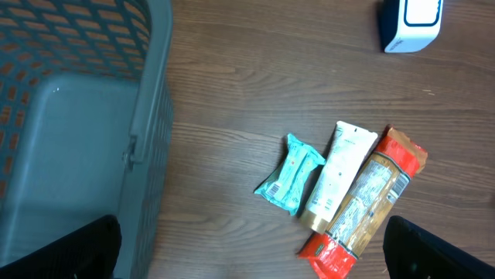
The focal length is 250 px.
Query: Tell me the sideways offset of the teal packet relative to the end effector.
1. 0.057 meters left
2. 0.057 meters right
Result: 2
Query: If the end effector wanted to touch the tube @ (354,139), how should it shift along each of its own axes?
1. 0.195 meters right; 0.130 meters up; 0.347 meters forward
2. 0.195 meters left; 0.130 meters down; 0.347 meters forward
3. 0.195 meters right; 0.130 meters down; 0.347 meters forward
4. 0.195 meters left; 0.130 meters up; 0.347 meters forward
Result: 3
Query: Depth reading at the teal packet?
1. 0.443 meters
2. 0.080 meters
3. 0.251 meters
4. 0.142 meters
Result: 1
